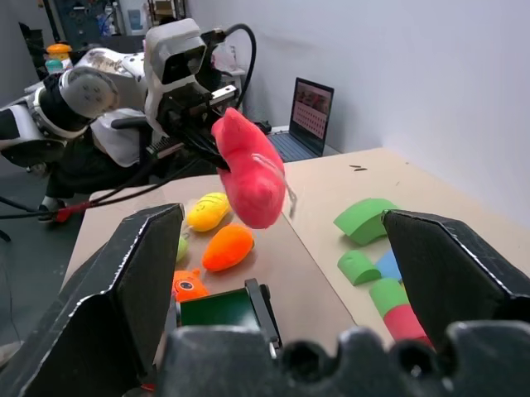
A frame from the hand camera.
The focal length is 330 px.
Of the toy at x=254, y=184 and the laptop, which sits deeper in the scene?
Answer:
laptop
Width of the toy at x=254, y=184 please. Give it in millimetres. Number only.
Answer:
57
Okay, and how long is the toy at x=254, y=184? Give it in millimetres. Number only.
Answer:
102
